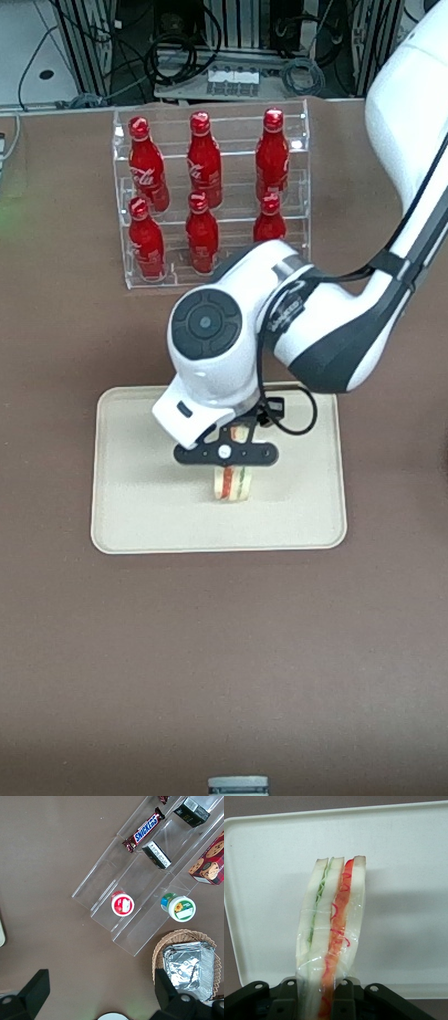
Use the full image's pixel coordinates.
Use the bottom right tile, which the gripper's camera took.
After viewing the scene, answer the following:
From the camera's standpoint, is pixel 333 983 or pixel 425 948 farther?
pixel 425 948

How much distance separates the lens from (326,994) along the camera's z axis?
11.0 centimetres

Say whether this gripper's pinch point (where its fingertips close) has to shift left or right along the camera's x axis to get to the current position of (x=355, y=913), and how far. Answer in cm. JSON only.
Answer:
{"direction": "right", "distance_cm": 2.3}

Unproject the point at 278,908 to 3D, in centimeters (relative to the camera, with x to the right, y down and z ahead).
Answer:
(-8.2, 0.1, 26.1)

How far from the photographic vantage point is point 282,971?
28.3cm

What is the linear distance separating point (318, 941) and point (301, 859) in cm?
15.2

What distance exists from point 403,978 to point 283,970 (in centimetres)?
18.4

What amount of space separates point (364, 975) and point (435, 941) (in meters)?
0.11

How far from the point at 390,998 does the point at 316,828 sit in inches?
8.29

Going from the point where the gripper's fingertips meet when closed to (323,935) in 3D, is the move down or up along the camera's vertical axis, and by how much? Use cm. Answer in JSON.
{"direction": "up", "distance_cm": 3.5}

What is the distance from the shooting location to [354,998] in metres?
0.11

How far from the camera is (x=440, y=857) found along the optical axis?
8.94 inches

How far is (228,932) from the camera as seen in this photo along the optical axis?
0.28 meters

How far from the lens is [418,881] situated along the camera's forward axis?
23.6 cm

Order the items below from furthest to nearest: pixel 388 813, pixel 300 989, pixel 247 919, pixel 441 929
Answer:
pixel 247 919 > pixel 441 929 > pixel 388 813 > pixel 300 989

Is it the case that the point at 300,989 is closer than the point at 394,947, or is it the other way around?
the point at 300,989

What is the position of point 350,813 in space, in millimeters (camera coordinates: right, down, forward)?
(18, -117, 224)

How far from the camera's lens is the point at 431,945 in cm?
25.3

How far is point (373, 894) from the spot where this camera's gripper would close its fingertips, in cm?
12.4

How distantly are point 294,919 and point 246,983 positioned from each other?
5.35 inches

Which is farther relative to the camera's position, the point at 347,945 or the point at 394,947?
the point at 394,947

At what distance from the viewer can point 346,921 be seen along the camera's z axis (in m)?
0.13

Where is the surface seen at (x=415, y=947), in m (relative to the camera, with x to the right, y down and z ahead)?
(0.114, 0.057, 0.256)

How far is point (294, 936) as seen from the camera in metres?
0.27

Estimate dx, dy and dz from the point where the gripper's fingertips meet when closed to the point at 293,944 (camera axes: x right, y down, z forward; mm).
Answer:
(-54, -1, 108)

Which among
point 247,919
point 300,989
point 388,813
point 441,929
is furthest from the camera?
point 247,919

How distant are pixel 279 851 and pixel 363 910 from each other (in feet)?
0.54
